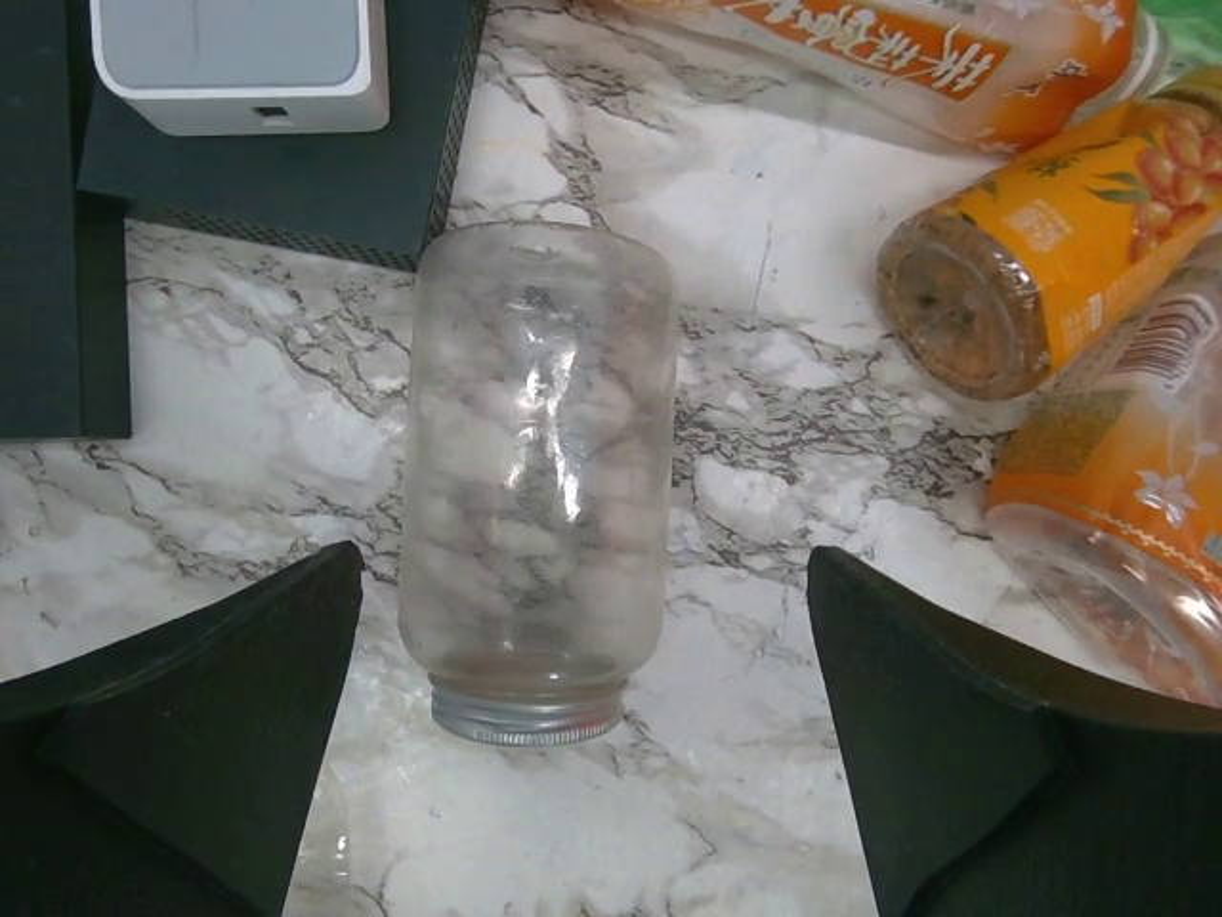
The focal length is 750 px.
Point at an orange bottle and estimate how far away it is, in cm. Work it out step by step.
Location: (1012, 276)
Edge pixels: (1031, 152), (1125, 315)
Size in the image = √((1125 - 1031)² + (315 - 152)²) = 188 px
True size ≈ 5.3 cm
Distance = focal length × true size / size in the image = 750 × 5.3 / 188 = 21.1 cm
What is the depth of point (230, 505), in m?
0.238
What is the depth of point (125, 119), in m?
0.211
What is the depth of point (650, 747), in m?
0.248
